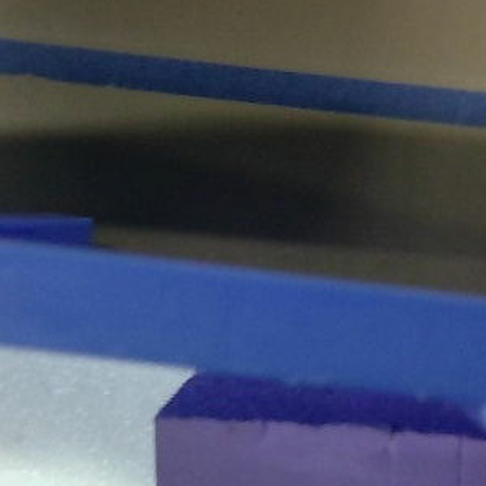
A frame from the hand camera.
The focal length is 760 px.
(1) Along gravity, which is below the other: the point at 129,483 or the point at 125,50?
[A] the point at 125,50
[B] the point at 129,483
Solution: [A]
